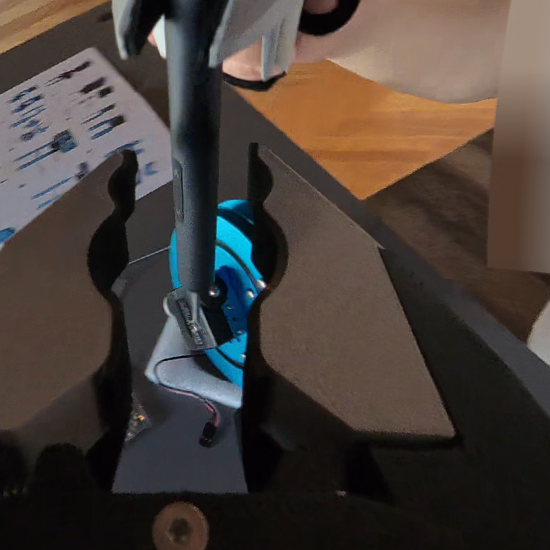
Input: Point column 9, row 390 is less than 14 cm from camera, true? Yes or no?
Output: Yes
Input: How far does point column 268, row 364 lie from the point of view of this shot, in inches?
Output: 3.0 in, roughly.
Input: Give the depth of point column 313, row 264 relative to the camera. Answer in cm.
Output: Depth: 9.4 cm.
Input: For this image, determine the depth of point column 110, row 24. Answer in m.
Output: The camera is 0.761 m from point column 110, row 24.
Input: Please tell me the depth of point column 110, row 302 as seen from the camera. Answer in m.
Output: I'd estimate 0.081 m.
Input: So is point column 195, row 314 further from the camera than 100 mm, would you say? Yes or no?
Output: Yes
